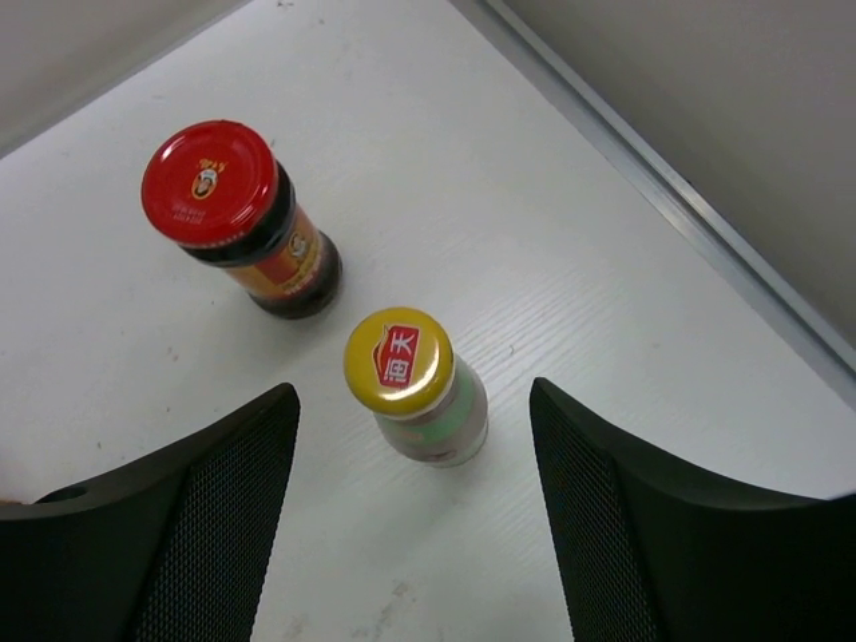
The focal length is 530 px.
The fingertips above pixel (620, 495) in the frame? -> yes
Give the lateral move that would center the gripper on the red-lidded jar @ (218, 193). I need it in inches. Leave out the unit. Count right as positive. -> -3.6
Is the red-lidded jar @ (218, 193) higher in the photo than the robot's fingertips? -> yes
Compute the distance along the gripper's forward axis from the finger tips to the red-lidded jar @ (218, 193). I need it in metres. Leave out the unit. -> 0.123
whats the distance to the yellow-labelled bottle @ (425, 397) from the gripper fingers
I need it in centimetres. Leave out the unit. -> 0.7
